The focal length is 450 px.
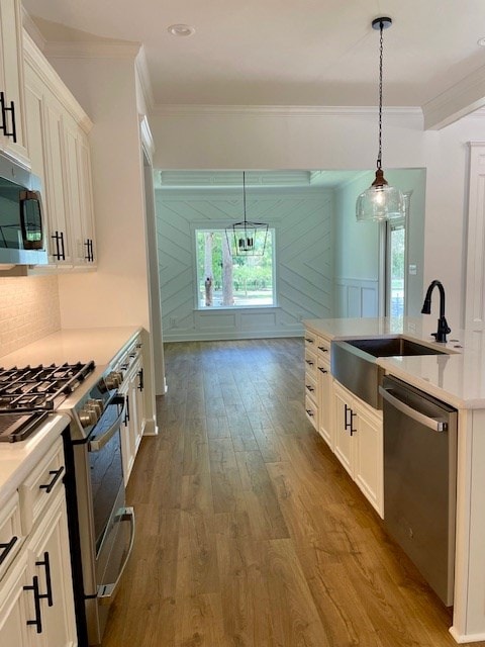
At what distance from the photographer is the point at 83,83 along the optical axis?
3389 mm

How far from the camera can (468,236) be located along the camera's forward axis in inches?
203

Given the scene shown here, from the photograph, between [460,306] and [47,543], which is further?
[460,306]

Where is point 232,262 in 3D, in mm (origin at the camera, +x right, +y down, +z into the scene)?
(-190, -1207, 8984)

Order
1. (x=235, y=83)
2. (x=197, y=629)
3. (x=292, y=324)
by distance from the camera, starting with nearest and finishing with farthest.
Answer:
1. (x=197, y=629)
2. (x=235, y=83)
3. (x=292, y=324)

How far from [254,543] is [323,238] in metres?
7.35

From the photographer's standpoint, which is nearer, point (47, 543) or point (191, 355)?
point (47, 543)

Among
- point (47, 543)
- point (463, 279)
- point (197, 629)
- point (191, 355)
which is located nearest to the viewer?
point (47, 543)

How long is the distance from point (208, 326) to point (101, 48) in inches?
233

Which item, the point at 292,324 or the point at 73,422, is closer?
the point at 73,422

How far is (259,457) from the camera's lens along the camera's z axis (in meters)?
3.41

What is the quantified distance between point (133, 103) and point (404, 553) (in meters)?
3.43

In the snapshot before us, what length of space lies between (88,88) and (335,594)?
11.8 ft

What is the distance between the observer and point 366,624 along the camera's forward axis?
5.94 feet

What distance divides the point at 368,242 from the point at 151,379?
4778 millimetres

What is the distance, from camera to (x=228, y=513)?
8.72 feet

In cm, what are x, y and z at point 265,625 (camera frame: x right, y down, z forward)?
(9, 121, 182)

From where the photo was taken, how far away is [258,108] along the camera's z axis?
15.6 ft

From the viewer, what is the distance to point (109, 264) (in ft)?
11.8

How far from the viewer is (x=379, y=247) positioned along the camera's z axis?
6.91 m

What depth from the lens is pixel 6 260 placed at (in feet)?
5.32

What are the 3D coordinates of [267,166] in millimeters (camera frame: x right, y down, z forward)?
(265, -1682, 4871)

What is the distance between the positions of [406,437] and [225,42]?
10.0 ft
